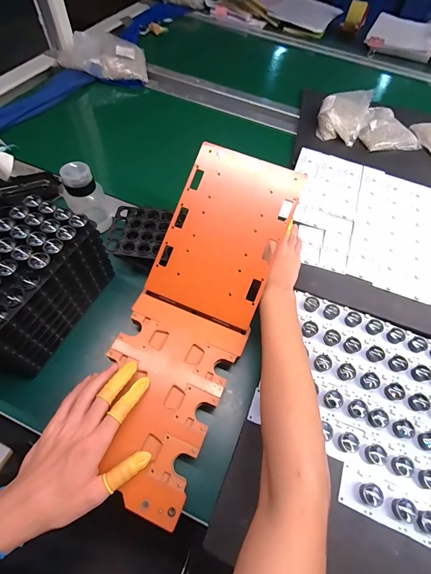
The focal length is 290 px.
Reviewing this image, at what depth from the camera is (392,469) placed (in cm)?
36.1

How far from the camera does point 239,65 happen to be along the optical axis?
1129 mm

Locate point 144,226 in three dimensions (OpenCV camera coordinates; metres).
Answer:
(-0.120, -0.102, 0.482)

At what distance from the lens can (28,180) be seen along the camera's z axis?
21.19 inches

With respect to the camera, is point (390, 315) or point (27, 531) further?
point (390, 315)

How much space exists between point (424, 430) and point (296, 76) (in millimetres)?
1257

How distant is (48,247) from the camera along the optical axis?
1.106ft

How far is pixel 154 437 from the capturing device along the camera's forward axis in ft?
1.105

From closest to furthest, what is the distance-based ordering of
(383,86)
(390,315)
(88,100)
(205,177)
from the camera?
(205,177) → (390,315) → (88,100) → (383,86)

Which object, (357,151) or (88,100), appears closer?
(357,151)

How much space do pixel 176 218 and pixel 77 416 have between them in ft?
0.920

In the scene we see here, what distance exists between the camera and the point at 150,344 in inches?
15.52

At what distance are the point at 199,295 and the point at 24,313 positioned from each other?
212 mm

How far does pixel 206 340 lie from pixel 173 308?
6.7cm

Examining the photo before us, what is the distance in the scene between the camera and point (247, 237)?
40.8 cm

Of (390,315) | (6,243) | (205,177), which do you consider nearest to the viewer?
(6,243)

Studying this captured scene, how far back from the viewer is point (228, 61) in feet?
3.683

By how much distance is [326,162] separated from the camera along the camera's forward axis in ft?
2.098

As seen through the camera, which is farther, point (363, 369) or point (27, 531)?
point (363, 369)

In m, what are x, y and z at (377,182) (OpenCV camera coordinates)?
(0.350, -0.225, 0.620)

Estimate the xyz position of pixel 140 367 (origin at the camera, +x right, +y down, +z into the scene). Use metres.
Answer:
(-0.099, 0.105, 0.377)

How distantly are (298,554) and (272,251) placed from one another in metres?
0.315

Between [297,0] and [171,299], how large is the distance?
143.1cm
